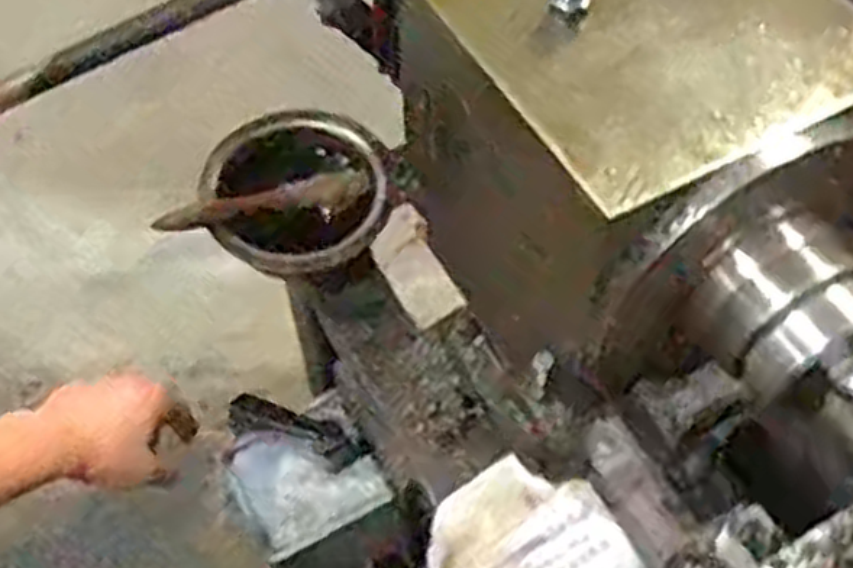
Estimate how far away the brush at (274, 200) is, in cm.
72.4
